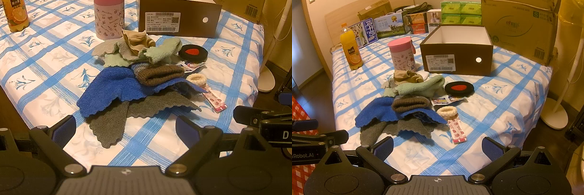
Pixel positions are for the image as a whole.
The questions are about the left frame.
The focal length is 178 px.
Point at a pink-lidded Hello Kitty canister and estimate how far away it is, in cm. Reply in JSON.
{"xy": [108, 12], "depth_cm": 44.5}
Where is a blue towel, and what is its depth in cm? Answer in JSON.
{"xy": [107, 87], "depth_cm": 32.9}
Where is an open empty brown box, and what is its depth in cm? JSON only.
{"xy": [178, 18], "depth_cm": 47.5}
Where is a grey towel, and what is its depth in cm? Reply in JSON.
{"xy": [112, 124], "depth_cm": 29.8}
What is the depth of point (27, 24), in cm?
58.1
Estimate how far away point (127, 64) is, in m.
0.366
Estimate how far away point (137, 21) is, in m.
0.577
